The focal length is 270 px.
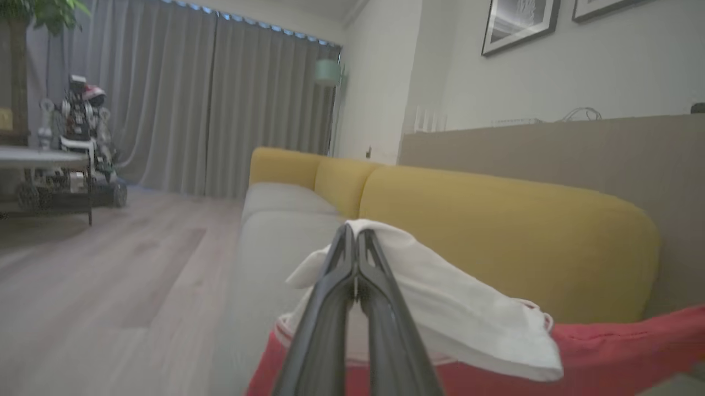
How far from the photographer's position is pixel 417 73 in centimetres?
172.5

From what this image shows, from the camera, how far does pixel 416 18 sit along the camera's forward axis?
5.683ft

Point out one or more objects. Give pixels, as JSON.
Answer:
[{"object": "garment", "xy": [451, 308]}]

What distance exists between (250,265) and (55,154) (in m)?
1.620

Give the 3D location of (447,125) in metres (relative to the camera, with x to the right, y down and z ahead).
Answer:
(0.604, -0.400, 1.664)

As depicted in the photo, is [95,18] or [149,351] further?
[95,18]

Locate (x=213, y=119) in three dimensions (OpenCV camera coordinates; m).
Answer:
(-1.532, -0.795, 3.017)

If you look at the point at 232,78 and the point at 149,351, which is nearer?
the point at 149,351

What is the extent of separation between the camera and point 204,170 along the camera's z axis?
3072mm

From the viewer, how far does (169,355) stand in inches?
30.98

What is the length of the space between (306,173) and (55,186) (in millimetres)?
1832

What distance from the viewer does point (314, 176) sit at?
8.065 feet

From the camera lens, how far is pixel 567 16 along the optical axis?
1.005m

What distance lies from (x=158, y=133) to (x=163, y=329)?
2.659 metres

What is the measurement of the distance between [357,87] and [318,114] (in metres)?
0.851

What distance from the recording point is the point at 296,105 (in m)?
3.278

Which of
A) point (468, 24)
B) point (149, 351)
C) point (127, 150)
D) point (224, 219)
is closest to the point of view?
point (149, 351)

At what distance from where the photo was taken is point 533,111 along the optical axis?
112.8 cm
